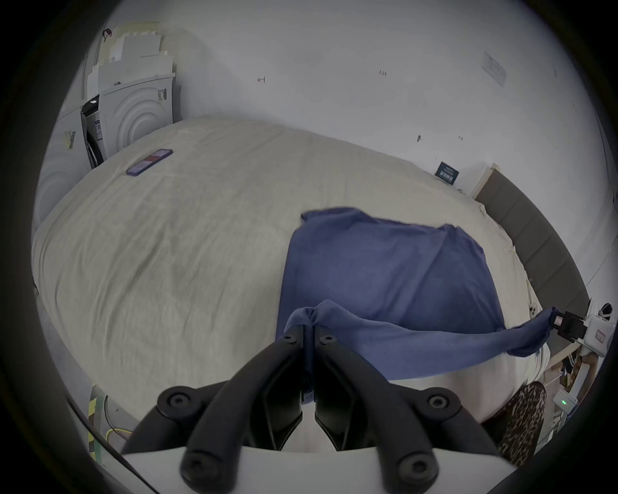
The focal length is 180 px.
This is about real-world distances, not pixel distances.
The straight-line distance between the spot at pixel 296,328 and the spot at pixel 298,172 is 43.6 cm.
distance from the spot at pixel 466,287 to the spot at pixel 310,266 is roughly 38.7 cm
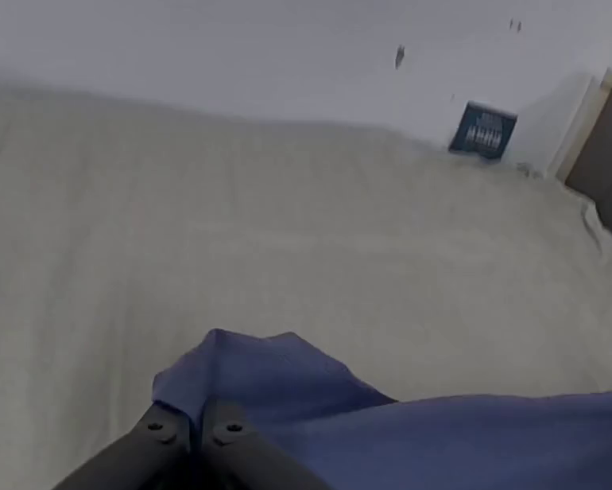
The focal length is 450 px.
The straight-line distance between the spot at pixel 397,316 and the spot at pixel 103,200 is 41.3 cm.
distance from the spot at pixel 568,110 to the spot at pixel 438,37 is roughly 50.3 cm
